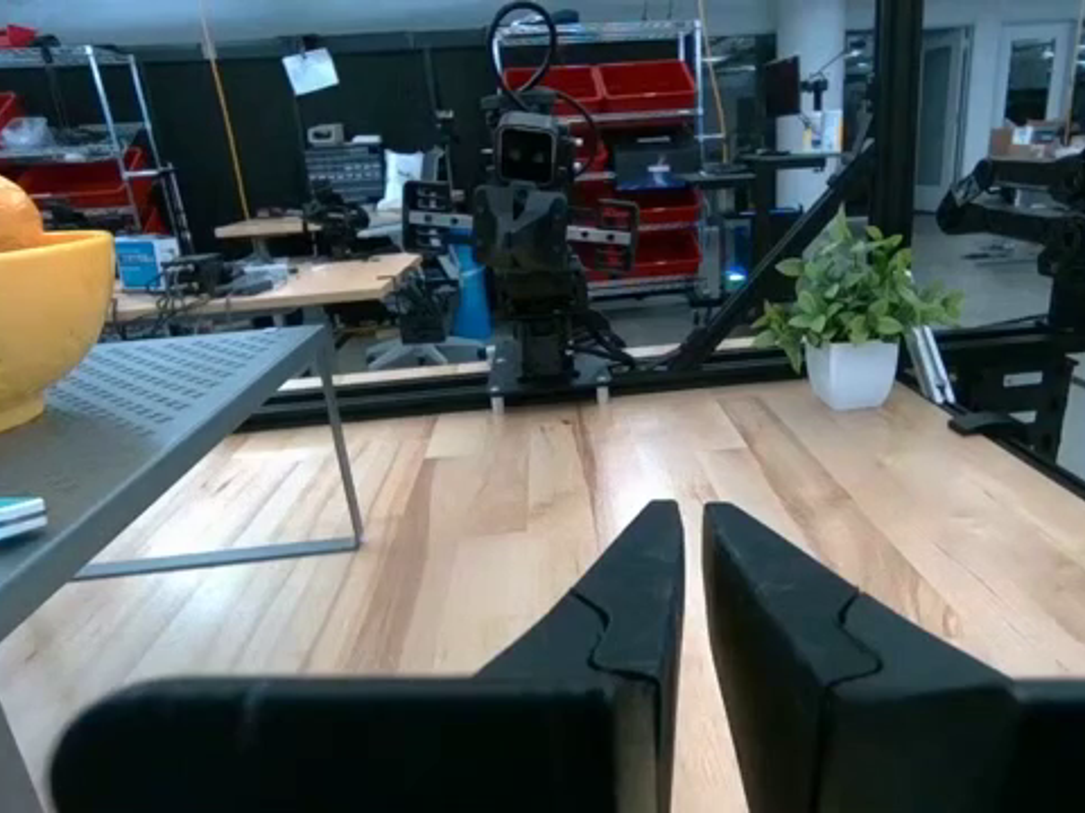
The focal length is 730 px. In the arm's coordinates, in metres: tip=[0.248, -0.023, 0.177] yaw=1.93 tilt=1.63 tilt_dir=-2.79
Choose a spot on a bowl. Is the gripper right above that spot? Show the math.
Bowl: pixel (1, 312)
Spot straight below the gripper: below the image
Gap right in the image ≈ -0.234 m
Gap up in the image ≈ 0.158 m
Image right, in the arm's axes = (cos(yaw), sin(yaw)) = (cos(1.93), sin(1.93)) = (-0.352, 0.936)
Image up, in the arm's axes = (-sin(yaw), cos(yaw)) = (-0.936, -0.352)
Move = gap right * image right + gap up * image up = -0.234 * (-0.352, 0.936) + 0.158 * (-0.936, -0.352) = (-0.066, -0.275) m
Target = tip + move = (0.248, -0.023) + (-0.066, -0.275) = (0.182, -0.298) m
Length of the move = sqrt((-0.066)^2 + (-0.275)^2) = 0.283 m
Lined up (within 0.02 m)? 0.283 >= 0.02, so no
